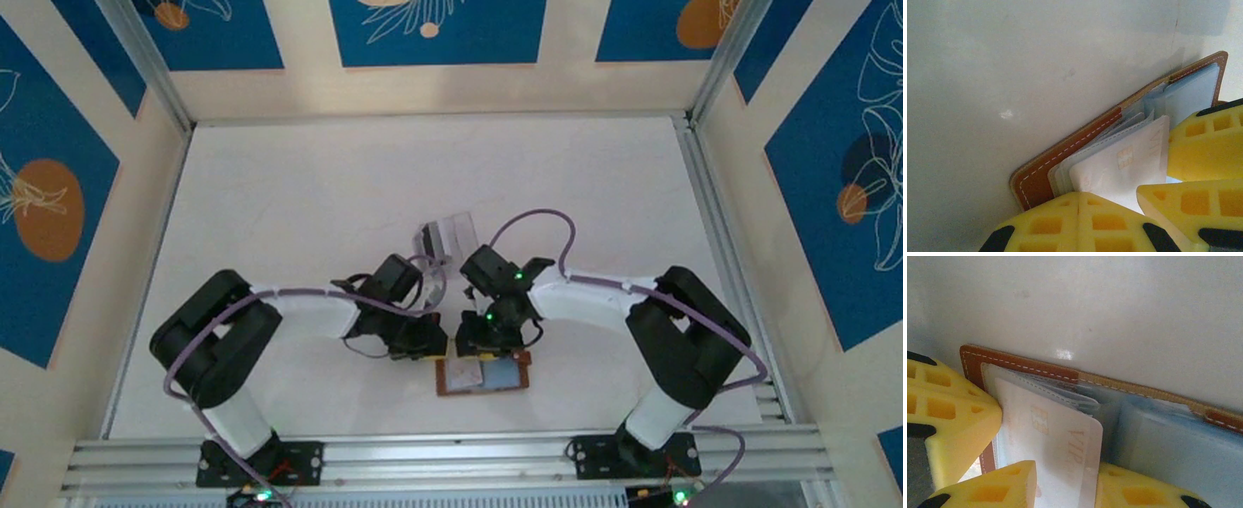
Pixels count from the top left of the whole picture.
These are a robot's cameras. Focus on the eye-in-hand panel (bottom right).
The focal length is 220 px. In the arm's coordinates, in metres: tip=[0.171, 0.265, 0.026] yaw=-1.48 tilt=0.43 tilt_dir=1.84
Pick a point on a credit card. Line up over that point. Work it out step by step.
Credit card: pixel (1053, 431)
Where the gripper would land: (1064, 470)
Offset right in the image ≈ -0.004 m
Offset up in the image ≈ 0.021 m
Image right, in the arm's axes = (cos(yaw), sin(yaw)) = (cos(-1.48), sin(-1.48)) = (0.091, -0.996)
Image up, in the arm's axes = (-sin(yaw), cos(yaw)) = (0.996, 0.091)
Move = offset right · image right + offset up · image up = -0.004 · (0.091, -0.996) + 0.021 · (0.996, 0.091) = (0.021, 0.006) m
New position = tip + move = (0.171, 0.265) + (0.021, 0.006) = (0.192, 0.271) m
Distance to move = √(0.021² + 0.006²) = 0.022 m
Lined up before moving (within 0.02 m)? 0.022 ≥ 0.02, so no
